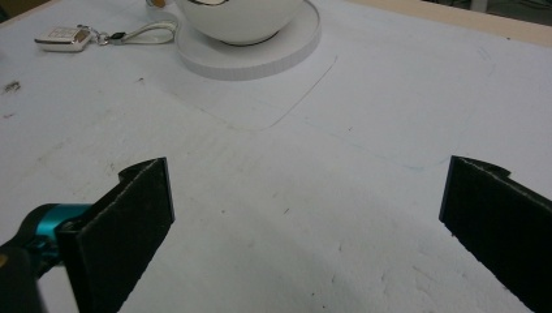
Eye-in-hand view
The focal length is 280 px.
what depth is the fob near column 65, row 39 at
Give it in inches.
Estimated at 13 inches.
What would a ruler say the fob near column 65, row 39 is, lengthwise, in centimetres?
Maybe 6 centimetres.
